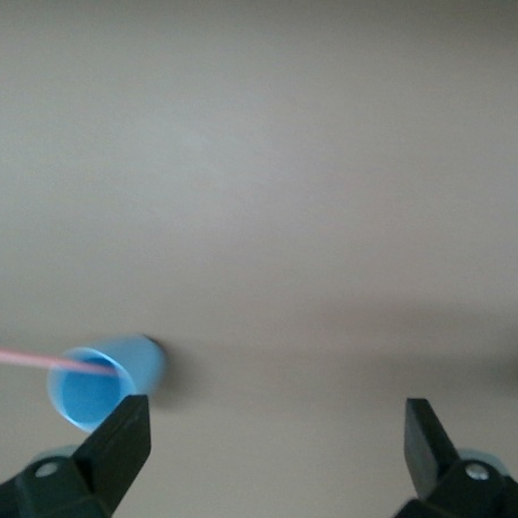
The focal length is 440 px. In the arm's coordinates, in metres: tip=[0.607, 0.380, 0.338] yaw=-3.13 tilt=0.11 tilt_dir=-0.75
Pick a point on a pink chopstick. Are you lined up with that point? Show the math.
Pink chopstick: pixel (74, 365)
Spot straight below the gripper: (323, 290)
Error right in the picture ≈ -0.241 m
Error up in the picture ≈ -0.061 m
Picture right, in the arm's axes = (cos(yaw), sin(yaw)) = (cos(-3.13), sin(-3.13)) = (-1.000, -0.012)
Picture up, in the arm's axes = (-sin(yaw), cos(yaw)) = (0.012, -1.000)
Move = error right · picture right + error up · picture up = -0.241 · (-1.000, -0.012) + (-0.061) · (0.012, -1.000) = (0.240, 0.064) m
Goal = tip + move = (0.607, 0.380) + (0.240, 0.064) = (0.847, 0.444) m
Length of the move = √(0.240² + 0.064²) = 0.248 m
Lined up (within 0.02 m)? 0.248 ≥ 0.02, so no
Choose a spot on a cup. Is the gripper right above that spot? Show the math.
Cup: pixel (84, 397)
Spot straight below the gripper: (323, 290)
Error right in the picture ≈ -0.255 m
Error up in the picture ≈ -0.107 m
Picture right, in the arm's axes = (cos(yaw), sin(yaw)) = (cos(-3.13), sin(-3.13)) = (-1.000, -0.012)
Picture up, in the arm's axes = (-sin(yaw), cos(yaw)) = (0.012, -1.000)
Move = error right · picture right + error up · picture up = -0.255 · (-1.000, -0.012) + (-0.107) · (0.012, -1.000) = (0.254, 0.110) m
Goal = tip + move = (0.607, 0.380) + (0.254, 0.110) = (0.861, 0.490) m
Length of the move = √(0.254² + 0.110²) = 0.277 m
Lined up (within 0.02 m)? 0.277 ≥ 0.02, so no
